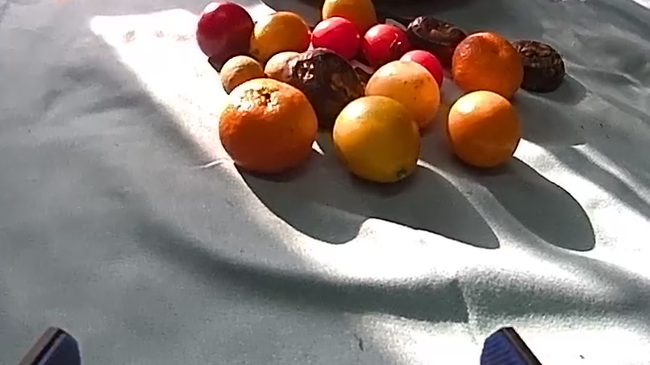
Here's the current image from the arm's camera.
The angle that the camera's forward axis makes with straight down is 46°.
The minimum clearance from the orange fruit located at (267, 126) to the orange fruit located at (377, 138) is 0.9 cm.
